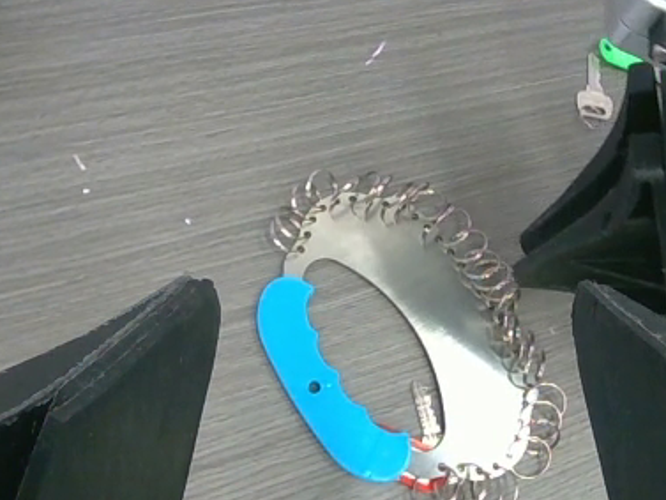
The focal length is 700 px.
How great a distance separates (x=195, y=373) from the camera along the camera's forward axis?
136mm

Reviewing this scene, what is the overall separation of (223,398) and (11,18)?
252mm

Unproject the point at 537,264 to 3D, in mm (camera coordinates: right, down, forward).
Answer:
(99, 7, 329)

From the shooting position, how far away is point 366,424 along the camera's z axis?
34.8 cm

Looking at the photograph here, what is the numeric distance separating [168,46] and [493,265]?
0.231 m

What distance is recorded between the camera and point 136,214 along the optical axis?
1.246 ft

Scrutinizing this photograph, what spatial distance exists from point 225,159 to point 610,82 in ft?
0.852

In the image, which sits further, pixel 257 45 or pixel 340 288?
pixel 257 45

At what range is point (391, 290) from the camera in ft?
1.245

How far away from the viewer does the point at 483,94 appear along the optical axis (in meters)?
0.431

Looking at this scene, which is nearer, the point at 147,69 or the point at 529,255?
the point at 529,255

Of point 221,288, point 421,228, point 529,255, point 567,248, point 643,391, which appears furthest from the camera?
point 421,228

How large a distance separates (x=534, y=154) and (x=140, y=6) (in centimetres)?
25.8

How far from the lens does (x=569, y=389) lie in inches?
14.58

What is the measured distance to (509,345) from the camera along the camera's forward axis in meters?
0.375

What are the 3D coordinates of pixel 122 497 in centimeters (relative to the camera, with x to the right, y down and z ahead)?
(-2.9, 3.5, 10.4)

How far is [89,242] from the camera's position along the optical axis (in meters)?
0.372

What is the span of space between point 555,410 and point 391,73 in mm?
223

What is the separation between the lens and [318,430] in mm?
345

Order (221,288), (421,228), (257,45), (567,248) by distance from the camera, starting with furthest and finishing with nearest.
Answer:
(257,45)
(421,228)
(221,288)
(567,248)

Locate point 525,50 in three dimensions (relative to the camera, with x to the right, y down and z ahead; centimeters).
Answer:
(12.9, -13.4, 44.8)

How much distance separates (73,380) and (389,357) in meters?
0.284

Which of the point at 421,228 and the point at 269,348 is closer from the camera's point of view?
the point at 269,348
